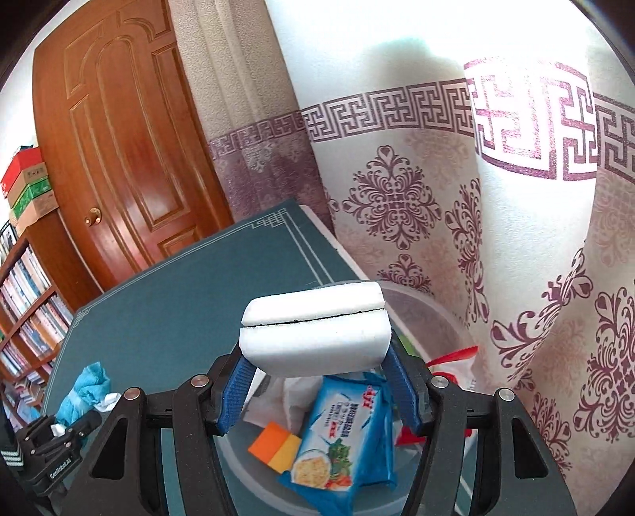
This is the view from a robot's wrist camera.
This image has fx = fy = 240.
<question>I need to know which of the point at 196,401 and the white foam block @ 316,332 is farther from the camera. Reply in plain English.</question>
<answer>The white foam block @ 316,332 is further away.</answer>
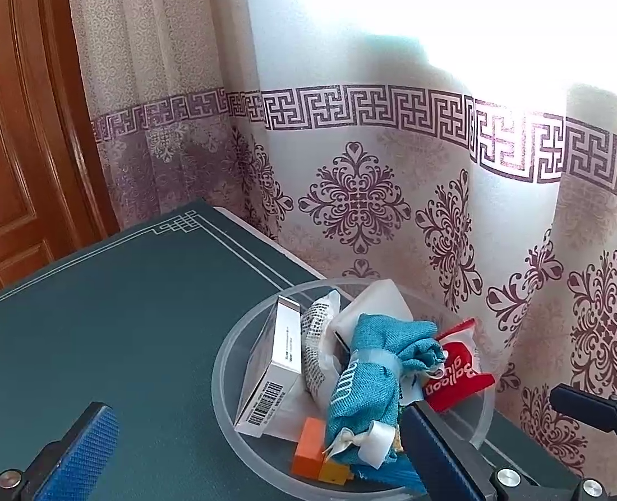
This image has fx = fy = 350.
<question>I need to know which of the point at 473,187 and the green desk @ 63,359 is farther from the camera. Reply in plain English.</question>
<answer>The green desk @ 63,359 is further away.</answer>
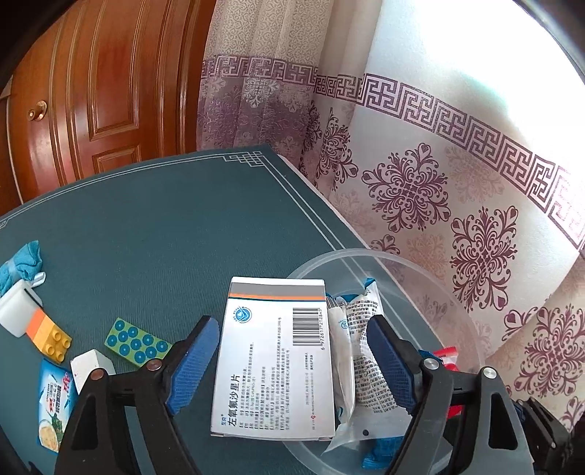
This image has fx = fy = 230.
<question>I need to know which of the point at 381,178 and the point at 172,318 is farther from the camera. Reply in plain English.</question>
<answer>The point at 381,178 is further away.</answer>
